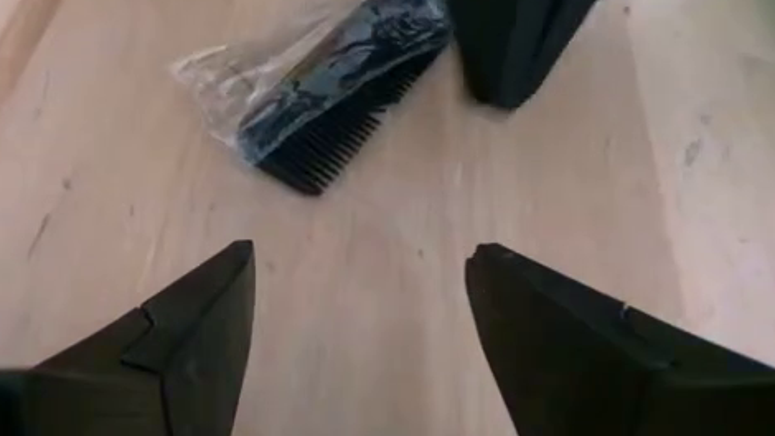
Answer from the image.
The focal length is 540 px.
<question>The black comb at 314,123 — how much sideways and how much up or down to line up? [centimeters] Reply in plain English.</question>
<answer>Relative to where the gripper currently aims, the black comb at 314,123 lies 0.9cm left and 1.6cm up.</answer>
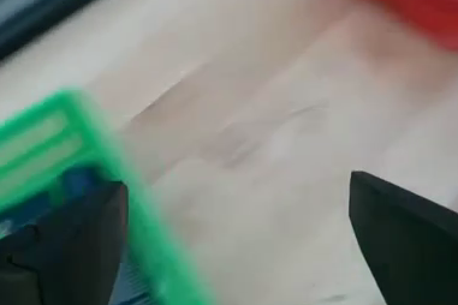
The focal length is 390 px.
<question>The red basket at 457,13 — how much sideways and how much up or down to line up? [centimeters] Reply in plain English.</question>
<answer>Relative to where the gripper currently aims, the red basket at 457,13 lies 16.9cm right and 3.2cm up.</answer>
